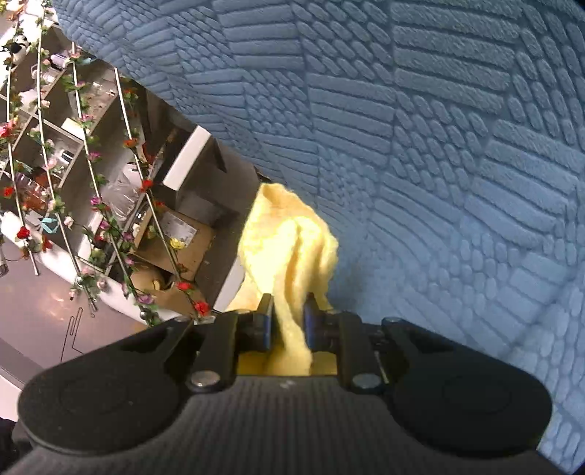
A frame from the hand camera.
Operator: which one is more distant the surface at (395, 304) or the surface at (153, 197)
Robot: The surface at (153, 197).
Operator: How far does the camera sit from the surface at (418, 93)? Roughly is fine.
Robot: About 13 cm.
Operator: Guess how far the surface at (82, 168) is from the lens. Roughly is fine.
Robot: About 112 cm.
